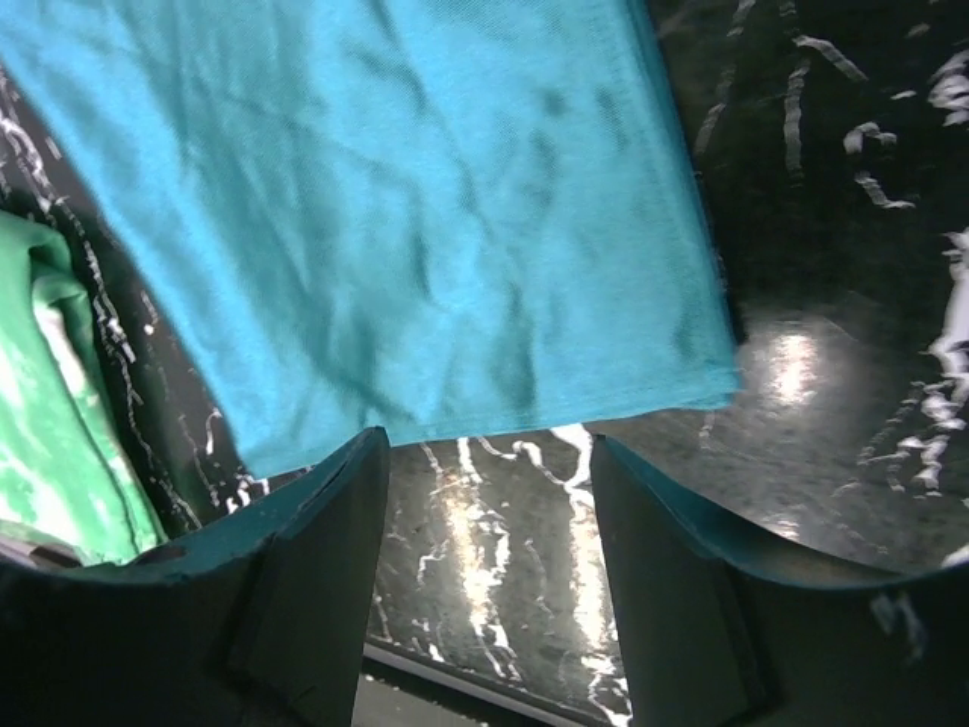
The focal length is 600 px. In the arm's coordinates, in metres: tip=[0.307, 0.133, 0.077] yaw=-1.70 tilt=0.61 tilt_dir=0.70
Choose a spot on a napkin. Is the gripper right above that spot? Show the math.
Napkin: at (408, 214)
Where the gripper would land: (574, 348)
Offset right in the image ≈ -0.062 m
Offset up in the image ≈ 0.040 m
Image right, in the arm's axes = (cos(yaw), sin(yaw)) = (cos(-1.70), sin(-1.70)) = (-0.129, -0.992)
Image up, in the arm's axes = (-sin(yaw), cos(yaw)) = (0.992, -0.129)
Move = offset right · image right + offset up · image up = -0.062 · (-0.129, -0.992) + 0.040 · (0.992, -0.129) = (0.048, 0.056) m
Target = tip + move = (0.307, 0.133) + (0.048, 0.056) = (0.355, 0.189) m
Distance to move = √(0.048² + 0.056²) = 0.074 m
Lined up (within 0.02 m)? 0.074 ≥ 0.02, so no
